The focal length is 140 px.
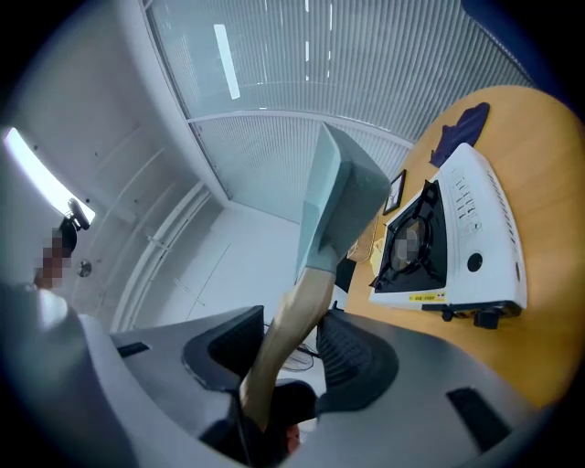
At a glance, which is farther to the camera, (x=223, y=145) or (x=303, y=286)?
(x=223, y=145)

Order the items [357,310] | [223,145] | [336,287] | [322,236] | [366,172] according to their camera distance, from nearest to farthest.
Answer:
[366,172] → [322,236] → [357,310] → [223,145] → [336,287]

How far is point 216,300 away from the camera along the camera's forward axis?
148.4cm

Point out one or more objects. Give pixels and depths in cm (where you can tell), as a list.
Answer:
- pan (334, 201): 7.2 cm
- stove (458, 238)

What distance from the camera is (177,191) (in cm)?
187.1

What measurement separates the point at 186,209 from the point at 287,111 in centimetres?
184.1

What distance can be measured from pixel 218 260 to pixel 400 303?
6.414ft

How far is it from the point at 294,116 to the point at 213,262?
187.4 cm

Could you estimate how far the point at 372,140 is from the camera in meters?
0.553

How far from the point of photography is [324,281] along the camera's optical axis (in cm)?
8.4

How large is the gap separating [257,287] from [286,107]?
1674 mm

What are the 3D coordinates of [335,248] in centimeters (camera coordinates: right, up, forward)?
(3.1, -1.0, 9.4)

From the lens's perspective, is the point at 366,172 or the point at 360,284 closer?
the point at 366,172

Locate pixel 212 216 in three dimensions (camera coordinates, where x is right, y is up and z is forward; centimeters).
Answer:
(-132.5, 29.9, 206.0)

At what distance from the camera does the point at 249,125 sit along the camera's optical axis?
77.8 cm

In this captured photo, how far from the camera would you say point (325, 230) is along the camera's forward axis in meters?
0.085

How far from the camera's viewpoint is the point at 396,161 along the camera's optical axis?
56.7 cm

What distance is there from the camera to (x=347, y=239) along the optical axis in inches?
3.56
